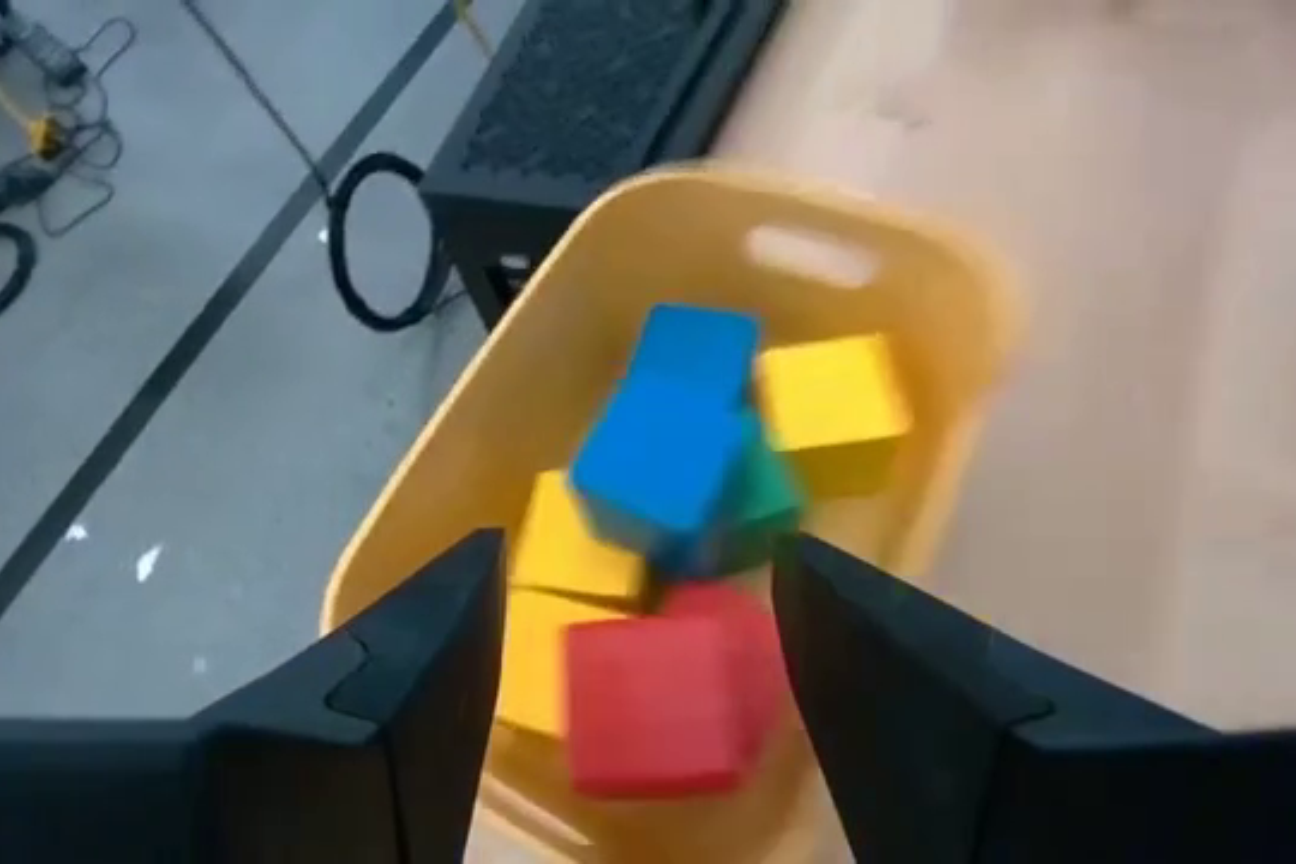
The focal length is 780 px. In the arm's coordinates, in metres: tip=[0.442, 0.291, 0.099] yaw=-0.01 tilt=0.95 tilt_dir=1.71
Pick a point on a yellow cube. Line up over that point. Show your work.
Yellow cube: at (826, 385)
Where the gripper would land: (670, 643)
Offset right in the picture: about 0.039 m
Offset up in the picture: about 0.068 m
Picture right, in the arm's axes = (cos(yaw), sin(yaw)) = (cos(-0.01), sin(-0.01)) = (1.000, -0.010)
Picture up, in the arm's axes = (-sin(yaw), cos(yaw)) = (0.010, 1.000)
Move = offset right * picture right + offset up * picture up = 0.039 * (1.000, -0.010) + 0.068 * (0.010, 1.000) = (0.040, 0.068) m
Goal = tip + move = (0.442, 0.291) + (0.040, 0.068) = (0.482, 0.359) m
Distance to move = sqrt(0.040^2 + 0.068^2) = 0.079 m
Lined up to begin with (within 0.02 m)? 0.079 >= 0.02, so no
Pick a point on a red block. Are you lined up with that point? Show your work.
Red block: at (656, 728)
Where the gripper would land: (670, 643)
Offset right in the picture: about -0.003 m
Offset up in the picture: about -0.013 m
Picture right, in the arm's axes = (cos(yaw), sin(yaw)) = (cos(-0.01), sin(-0.01)) = (1.000, -0.010)
Picture up, in the arm's axes = (-sin(yaw), cos(yaw)) = (0.010, 1.000)
Move = offset right * picture right + offset up * picture up = -0.003 * (1.000, -0.010) + (-0.013) * (0.010, 1.000) = (-0.003, -0.013) m
Goal = tip + move = (0.442, 0.291) + (-0.003, -0.013) = (0.439, 0.278) m
Distance to move = sqrt((-0.003)^2 + (-0.013)^2) = 0.013 m
Lined up (within 0.02 m)? 0.013 < 0.02, so yes
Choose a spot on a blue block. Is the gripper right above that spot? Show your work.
Blue block: at (699, 339)
Where the gripper would land: (670, 643)
Offset right in the picture: about 0.011 m
Offset up in the picture: about 0.085 m
Picture right, in the arm's axes = (cos(yaw), sin(yaw)) = (cos(-0.01), sin(-0.01)) = (1.000, -0.010)
Picture up, in the arm's axes = (-sin(yaw), cos(yaw)) = (0.010, 1.000)
Move = offset right * picture right + offset up * picture up = 0.011 * (1.000, -0.010) + 0.085 * (0.010, 1.000) = (0.012, 0.085) m
Goal = tip + move = (0.442, 0.291) + (0.012, 0.085) = (0.454, 0.376) m
Distance to move = sqrt(0.012^2 + 0.085^2) = 0.086 m
Lined up (within 0.02 m)? 0.086 >= 0.02, so no
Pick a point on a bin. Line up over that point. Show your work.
Bin: at (764, 248)
Where the gripper would land: (670, 643)
Offset right in the picture: about 0.030 m
Offset up in the picture: about 0.107 m
Picture right, in the arm's axes = (cos(yaw), sin(yaw)) = (cos(-0.01), sin(-0.01)) = (1.000, -0.010)
Picture up, in the arm's axes = (-sin(yaw), cos(yaw)) = (0.010, 1.000)
Move = offset right * picture right + offset up * picture up = 0.030 * (1.000, -0.010) + 0.107 * (0.010, 1.000) = (0.031, 0.107) m
Goal = tip + move = (0.442, 0.291) + (0.031, 0.107) = (0.473, 0.398) m
Distance to move = sqrt(0.031^2 + 0.107^2) = 0.111 m
Lined up to begin with (within 0.02 m)? 0.111 >= 0.02, so no
